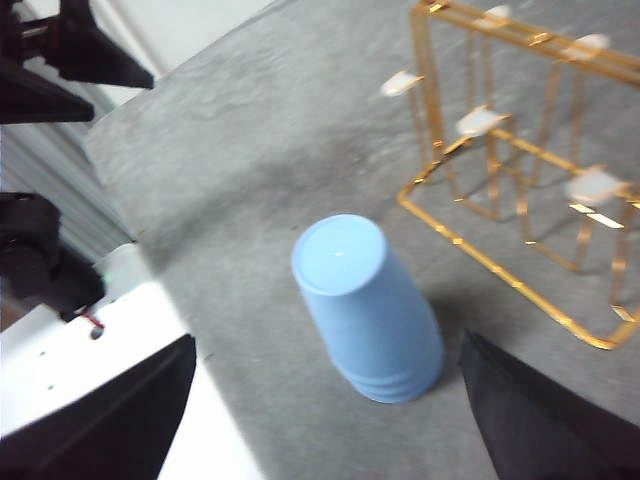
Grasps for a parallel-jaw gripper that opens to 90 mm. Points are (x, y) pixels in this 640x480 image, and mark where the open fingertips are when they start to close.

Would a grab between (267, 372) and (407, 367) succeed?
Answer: No

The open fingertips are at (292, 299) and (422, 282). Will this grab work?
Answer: Yes

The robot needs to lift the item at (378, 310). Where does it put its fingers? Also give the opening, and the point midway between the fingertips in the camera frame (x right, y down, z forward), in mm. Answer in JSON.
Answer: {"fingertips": [[297, 324], [415, 258]], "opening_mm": 83, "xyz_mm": [17, 32, 276]}

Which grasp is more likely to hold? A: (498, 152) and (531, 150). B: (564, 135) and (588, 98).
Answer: B

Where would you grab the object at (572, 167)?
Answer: [[544, 115], [609, 108]]

